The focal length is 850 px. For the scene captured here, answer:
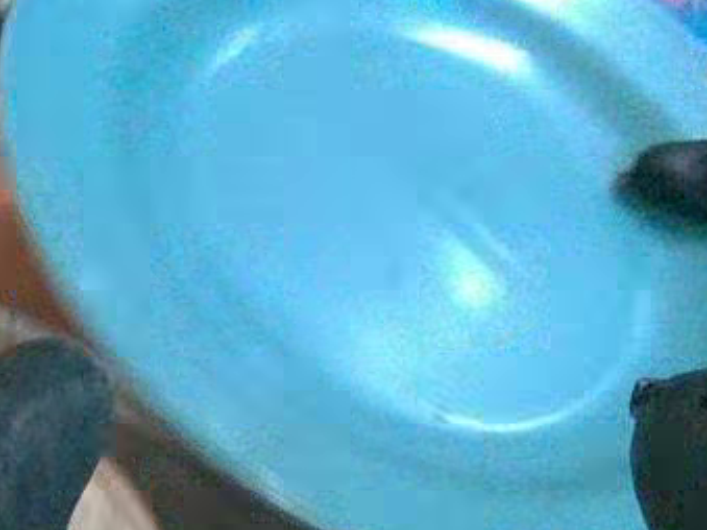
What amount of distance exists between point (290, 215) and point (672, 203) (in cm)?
12.3

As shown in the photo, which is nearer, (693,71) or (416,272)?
(416,272)

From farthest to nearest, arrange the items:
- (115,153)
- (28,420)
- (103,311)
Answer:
(115,153) → (103,311) → (28,420)

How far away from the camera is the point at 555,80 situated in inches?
10.95

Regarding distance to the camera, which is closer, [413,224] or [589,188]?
[413,224]

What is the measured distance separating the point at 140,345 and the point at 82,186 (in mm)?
37

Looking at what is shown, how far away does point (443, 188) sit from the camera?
0.776 ft

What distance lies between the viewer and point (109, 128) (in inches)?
7.35

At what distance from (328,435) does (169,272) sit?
48 mm

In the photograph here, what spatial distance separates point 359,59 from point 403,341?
9.4 centimetres

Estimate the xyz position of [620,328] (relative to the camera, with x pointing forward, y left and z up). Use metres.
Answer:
(0.236, -0.073, -0.018)

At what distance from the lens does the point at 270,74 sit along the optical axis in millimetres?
233

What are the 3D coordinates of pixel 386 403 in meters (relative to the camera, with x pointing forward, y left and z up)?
(0.190, -0.007, -0.032)

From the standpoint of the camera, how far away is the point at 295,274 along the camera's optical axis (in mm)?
199

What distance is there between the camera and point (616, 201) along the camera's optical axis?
0.265m

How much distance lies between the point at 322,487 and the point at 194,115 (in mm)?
102

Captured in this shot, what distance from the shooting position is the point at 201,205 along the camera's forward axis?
19.9cm

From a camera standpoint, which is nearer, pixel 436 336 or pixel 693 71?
pixel 436 336

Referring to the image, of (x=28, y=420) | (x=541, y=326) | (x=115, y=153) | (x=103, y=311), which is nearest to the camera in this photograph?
(x=28, y=420)

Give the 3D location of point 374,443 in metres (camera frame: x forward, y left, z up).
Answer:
(0.179, -0.004, -0.038)

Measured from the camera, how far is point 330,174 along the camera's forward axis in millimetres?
221

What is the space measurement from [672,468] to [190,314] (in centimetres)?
10.6

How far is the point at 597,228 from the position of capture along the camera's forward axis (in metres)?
0.256
